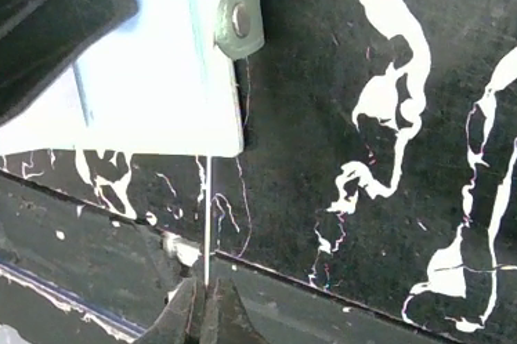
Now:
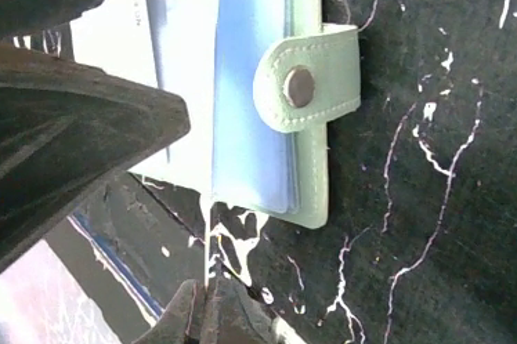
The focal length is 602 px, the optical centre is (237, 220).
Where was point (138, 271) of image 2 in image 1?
[41, 270]
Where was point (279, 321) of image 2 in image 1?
[169, 236]
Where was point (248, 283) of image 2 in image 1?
[133, 217]
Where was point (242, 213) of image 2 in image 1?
[112, 156]
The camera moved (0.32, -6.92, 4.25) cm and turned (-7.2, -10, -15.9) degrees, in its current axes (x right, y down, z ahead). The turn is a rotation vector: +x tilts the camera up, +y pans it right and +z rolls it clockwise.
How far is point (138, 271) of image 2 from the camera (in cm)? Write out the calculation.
Same point in image 1: (41, 270)
Lens distortion: small
With the camera's turn undone = (41, 270) rotated by (7.2, 10, 15.9) degrees = (155, 155)
Shift in y = 155 - 271 = -116 px
Pixels from centre = 155 - 220 = -65 px
Depth = (focal length * move down - pixels from centre * move ahead) / shift = (602 * (-6.92) - (-65) * 4.25) / (-116) = (-4165.84 - (-276.25)) / (-116) = -3889.59 / (-116) = 33.5 cm
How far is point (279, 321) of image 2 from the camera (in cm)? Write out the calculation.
Same point in image 1: (169, 236)
Lens distortion: small
With the camera's turn undone = (169, 236) rotated by (7.2, 10, 15.9) degrees = (282, 156)
Shift in y = 156 - 321 = -165 px
Pixels from centre = 156 - 220 = -64 px
Depth = (focal length * move down - pixels from centre * move ahead) / shift = (602 * (-6.92) - (-64) * 4.25) / (-165) = (-4165.84 - (-272)) / (-165) = -3893.84 / (-165) = 23.6 cm
